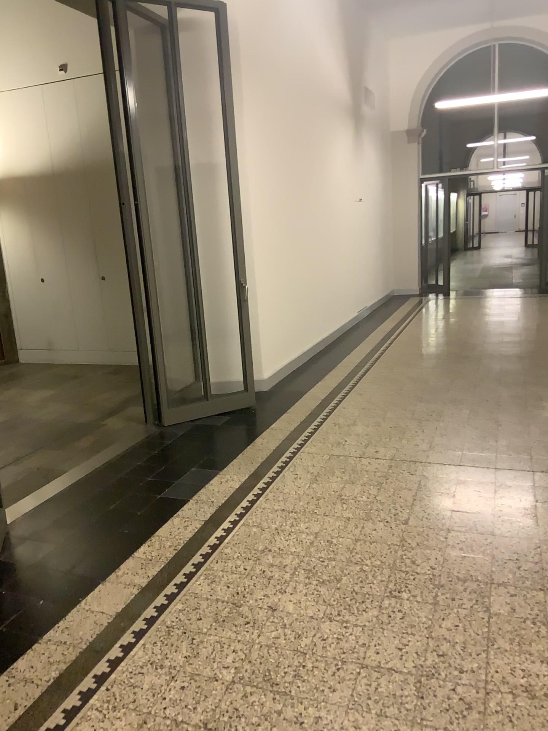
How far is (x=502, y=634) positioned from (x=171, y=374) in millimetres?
3119

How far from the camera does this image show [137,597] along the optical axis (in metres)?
2.51

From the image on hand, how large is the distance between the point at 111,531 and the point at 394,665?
1.61 meters

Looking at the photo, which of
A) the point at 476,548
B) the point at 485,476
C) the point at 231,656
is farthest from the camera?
the point at 485,476

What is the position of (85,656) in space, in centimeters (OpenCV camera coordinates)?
(-64, 102, 207)

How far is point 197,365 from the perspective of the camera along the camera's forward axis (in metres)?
4.82

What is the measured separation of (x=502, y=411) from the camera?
4.53 metres

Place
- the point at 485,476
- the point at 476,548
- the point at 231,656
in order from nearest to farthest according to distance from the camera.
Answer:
1. the point at 231,656
2. the point at 476,548
3. the point at 485,476

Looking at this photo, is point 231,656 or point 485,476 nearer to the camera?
point 231,656

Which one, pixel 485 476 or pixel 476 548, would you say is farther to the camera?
pixel 485 476

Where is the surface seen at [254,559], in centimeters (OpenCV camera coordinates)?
(-9, 92, 276)

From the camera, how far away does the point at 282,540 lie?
2.92m

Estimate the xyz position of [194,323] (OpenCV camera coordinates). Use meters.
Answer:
(-0.62, -0.27, 4.75)

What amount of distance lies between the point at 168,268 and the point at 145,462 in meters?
1.53

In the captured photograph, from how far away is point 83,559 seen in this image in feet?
9.25

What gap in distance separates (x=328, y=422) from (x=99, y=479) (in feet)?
5.62

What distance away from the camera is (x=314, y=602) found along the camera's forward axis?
242 cm

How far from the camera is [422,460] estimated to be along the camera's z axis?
12.3 feet

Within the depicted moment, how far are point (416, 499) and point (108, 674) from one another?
1786mm

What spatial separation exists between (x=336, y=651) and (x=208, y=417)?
2.89 meters

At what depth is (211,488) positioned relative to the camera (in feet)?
11.6

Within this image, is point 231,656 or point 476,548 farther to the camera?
point 476,548

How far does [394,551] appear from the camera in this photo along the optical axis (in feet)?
9.03
